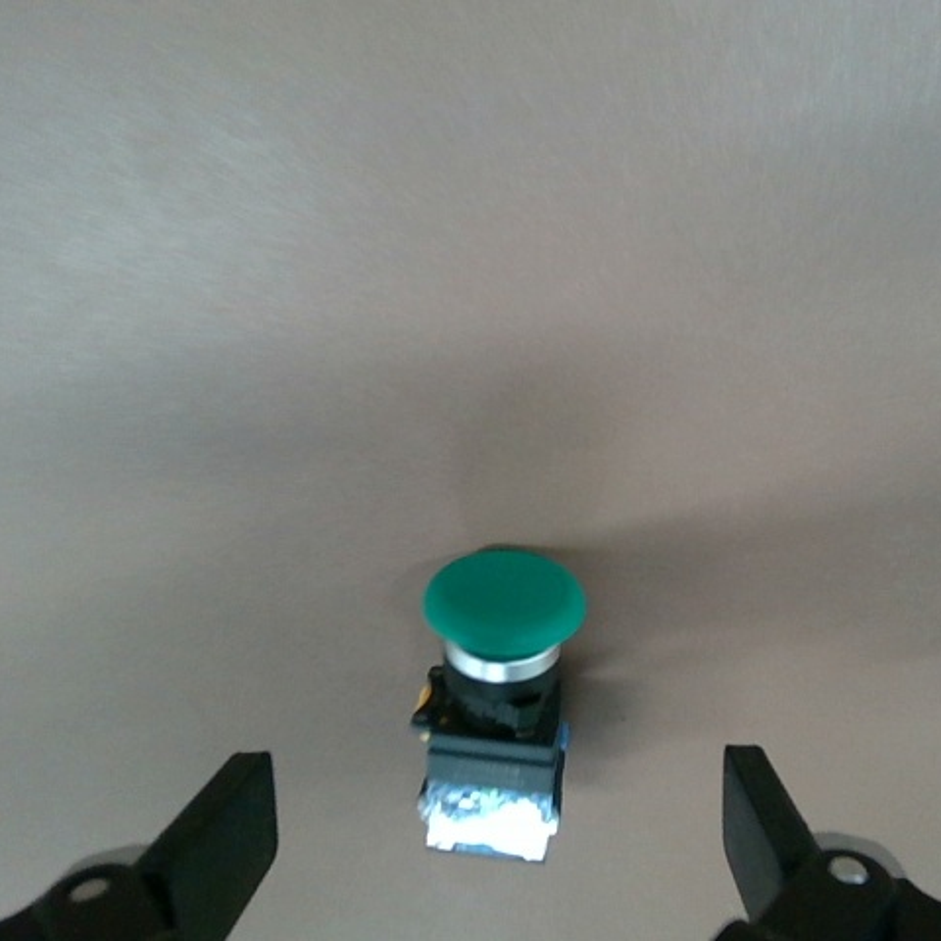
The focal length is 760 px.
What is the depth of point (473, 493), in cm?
19.2
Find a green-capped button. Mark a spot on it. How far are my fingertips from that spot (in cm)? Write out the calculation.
Where the fingertips would meet: pixel (503, 766), depth: about 16.4 cm
Green-capped button: pixel (502, 602), depth: about 17.8 cm
Ahead = object depth - fingertip depth = 17.8 - 16.4 = 1.4 cm
Right of the fingertips: about -0.1 cm
Down from the fingertips: about -3.3 cm
Total distance = sqrt(ahead^2 + right^2 + down^2) = sqrt(1.4^2 + (-0.1)^2 + (-3.3)^2) = 3.6 cm
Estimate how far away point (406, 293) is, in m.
0.175
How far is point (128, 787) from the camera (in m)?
0.233
